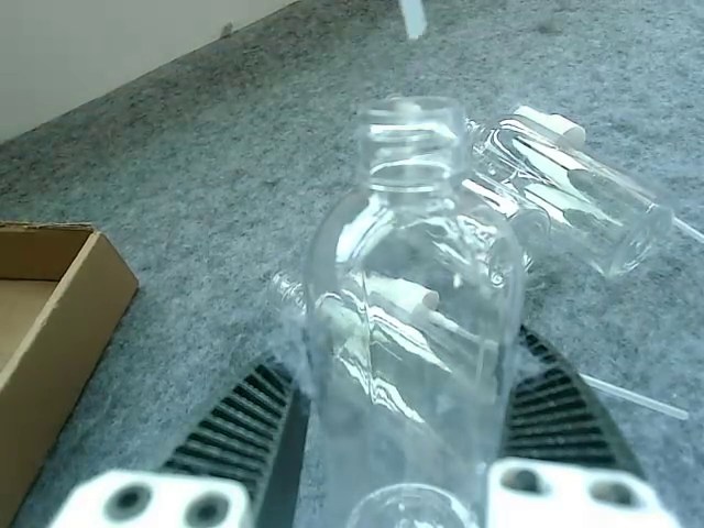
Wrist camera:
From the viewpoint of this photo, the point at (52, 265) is 26 centimetres away.
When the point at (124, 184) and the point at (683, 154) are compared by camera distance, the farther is the point at (124, 184).
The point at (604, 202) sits 24 centimetres from the camera.
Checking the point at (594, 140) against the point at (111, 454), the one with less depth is the point at (111, 454).
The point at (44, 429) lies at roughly 20 centimetres from the camera.
